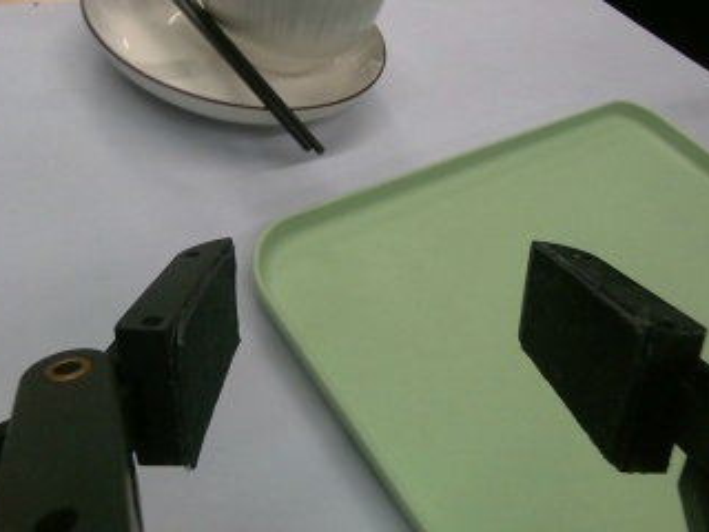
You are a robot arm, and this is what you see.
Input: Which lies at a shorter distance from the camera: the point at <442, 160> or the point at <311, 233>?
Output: For the point at <442, 160> versus the point at <311, 233>, closer to the camera is the point at <311, 233>.
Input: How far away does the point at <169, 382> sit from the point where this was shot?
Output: The camera is separated from the point at <169, 382> by 7.0 centimetres.
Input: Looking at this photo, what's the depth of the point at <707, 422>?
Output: Relative to the camera, the point at <707, 422> sits at a depth of 7.0 centimetres.
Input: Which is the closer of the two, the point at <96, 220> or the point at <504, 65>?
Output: From the camera's viewpoint, the closer of the point at <96, 220> and the point at <504, 65> is the point at <96, 220>.
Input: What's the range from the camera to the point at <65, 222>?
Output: The point at <65, 222> sits 20.7 centimetres from the camera.
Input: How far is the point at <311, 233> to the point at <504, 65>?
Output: The distance separating the point at <311, 233> and the point at <504, 65> is roughly 28.1 centimetres.
